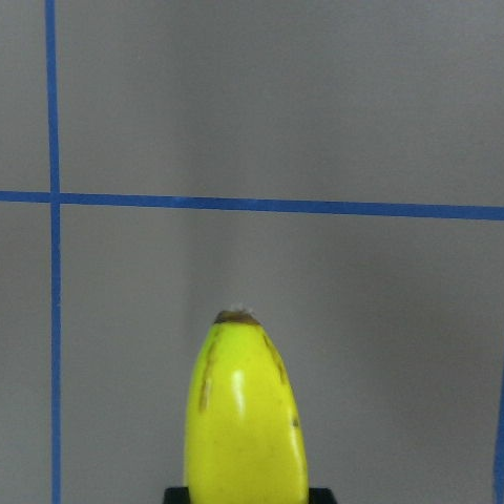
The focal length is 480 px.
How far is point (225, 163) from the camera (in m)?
0.413
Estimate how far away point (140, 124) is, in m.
0.431
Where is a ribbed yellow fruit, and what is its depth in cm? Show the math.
Position in the image: (244, 440)
Endpoints: (187, 407), (296, 407)
Size in pixels = 296 - 187 = 109 px
Real size ~ 3.3 cm
Depth = focal length * real size / size in pixels = 480 * 3.3 / 109 = 14.5 cm
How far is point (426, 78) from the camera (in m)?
0.363
